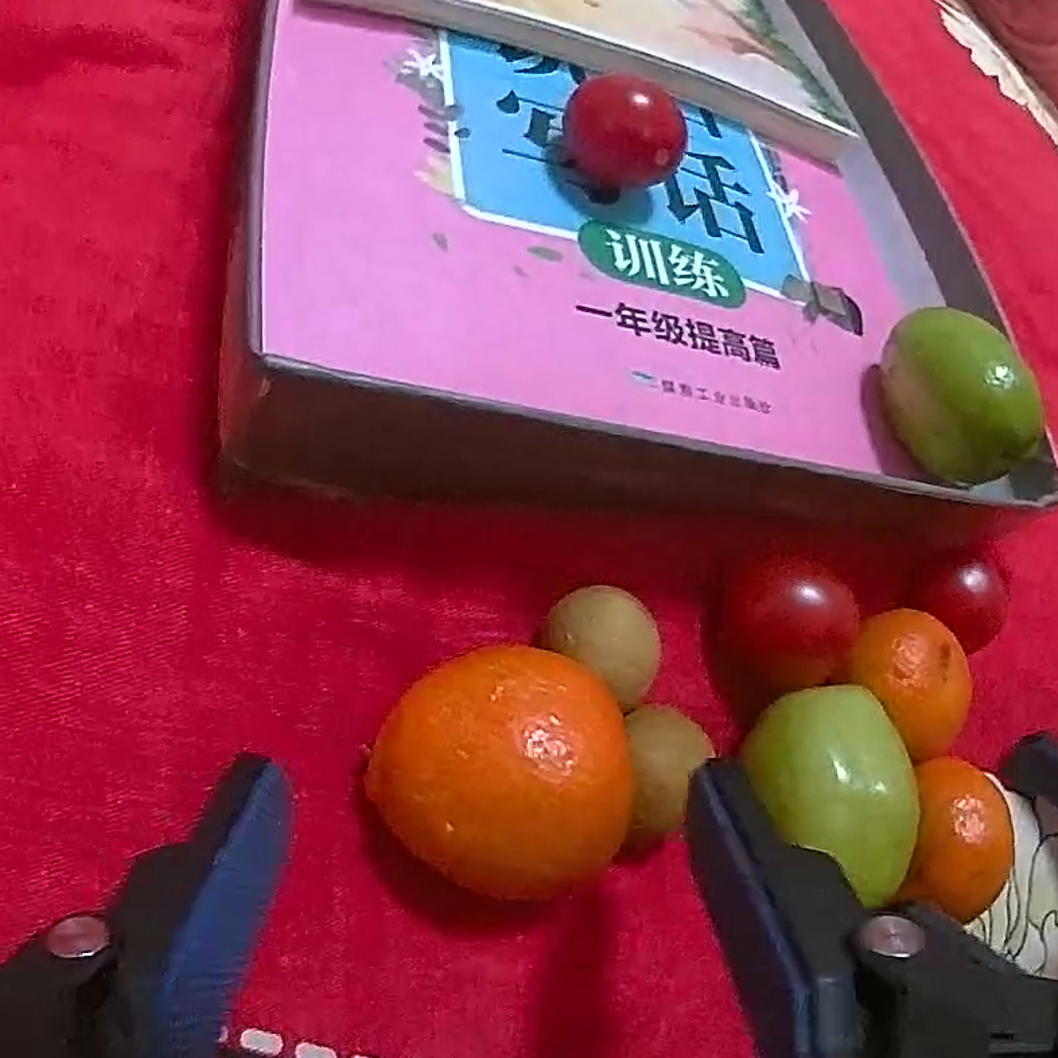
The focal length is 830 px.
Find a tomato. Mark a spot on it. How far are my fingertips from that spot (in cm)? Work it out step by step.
Where the fingertips would meet: at (496, 774), depth ≈ 13.1 cm
Tomato: at (788, 617), depth ≈ 16.3 cm
Forward = object depth - fingertip depth = 16.3 - 13.1 = 3.2 cm
Right of the fingertips ≈ 6.0 cm
Down from the fingertips ≈ -2.3 cm
Straight-line distance = √(forward² + right² + down²) = √(3.2² + 6.0² + (-2.3)²) = 7.2 cm
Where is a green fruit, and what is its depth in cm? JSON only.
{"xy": [825, 757], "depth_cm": 15.2}
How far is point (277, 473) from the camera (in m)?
0.14
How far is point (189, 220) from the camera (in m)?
0.15
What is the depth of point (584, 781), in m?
0.12
